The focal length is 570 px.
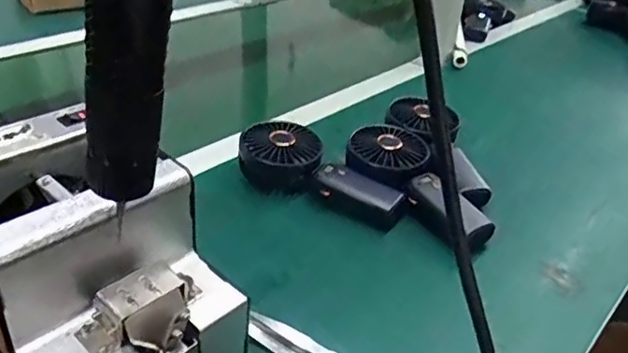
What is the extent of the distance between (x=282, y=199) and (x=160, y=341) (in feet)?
0.927

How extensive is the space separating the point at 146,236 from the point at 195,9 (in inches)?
35.60

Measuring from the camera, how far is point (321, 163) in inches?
24.06

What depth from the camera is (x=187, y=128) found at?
1.303 metres

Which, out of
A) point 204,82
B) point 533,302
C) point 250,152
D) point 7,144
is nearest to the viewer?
point 7,144

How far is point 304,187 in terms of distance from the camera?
1.926ft

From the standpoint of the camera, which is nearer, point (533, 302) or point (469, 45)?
point (533, 302)

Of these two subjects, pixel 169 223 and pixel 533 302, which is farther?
pixel 533 302

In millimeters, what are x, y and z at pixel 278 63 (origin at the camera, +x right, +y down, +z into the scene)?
(-84, -264, 1328)

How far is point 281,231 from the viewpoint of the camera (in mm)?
549

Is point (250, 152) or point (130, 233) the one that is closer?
point (130, 233)

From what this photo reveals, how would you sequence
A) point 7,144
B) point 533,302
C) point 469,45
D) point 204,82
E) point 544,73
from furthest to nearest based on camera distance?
point 204,82, point 469,45, point 544,73, point 533,302, point 7,144

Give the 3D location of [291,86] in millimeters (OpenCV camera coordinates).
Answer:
(-54, -213, 1348)

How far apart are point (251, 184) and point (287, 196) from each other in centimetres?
4.1

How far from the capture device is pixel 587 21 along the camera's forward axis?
41.81 inches

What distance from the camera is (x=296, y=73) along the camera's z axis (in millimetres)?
1331

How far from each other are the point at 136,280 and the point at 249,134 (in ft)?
0.978

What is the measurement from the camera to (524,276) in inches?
20.67

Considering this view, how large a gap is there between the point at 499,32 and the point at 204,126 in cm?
67.0

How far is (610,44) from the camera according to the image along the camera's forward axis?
95.5 cm

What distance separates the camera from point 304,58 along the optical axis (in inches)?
51.43

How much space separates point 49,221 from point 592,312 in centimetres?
46.4

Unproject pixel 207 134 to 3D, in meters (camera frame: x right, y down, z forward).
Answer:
(-0.246, -0.097, 1.326)
